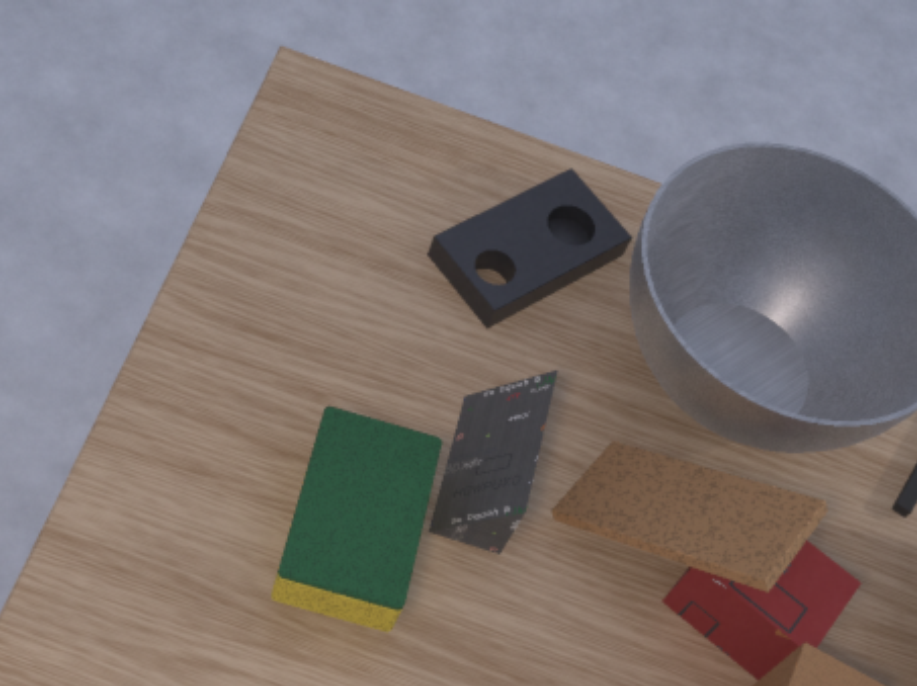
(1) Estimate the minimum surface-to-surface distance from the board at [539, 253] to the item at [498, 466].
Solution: 4.6 cm
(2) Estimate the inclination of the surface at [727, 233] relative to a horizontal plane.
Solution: 59°
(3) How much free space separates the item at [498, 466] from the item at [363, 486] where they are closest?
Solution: 0.7 cm
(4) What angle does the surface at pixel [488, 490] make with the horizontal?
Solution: 53°
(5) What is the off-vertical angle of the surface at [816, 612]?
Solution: 90°
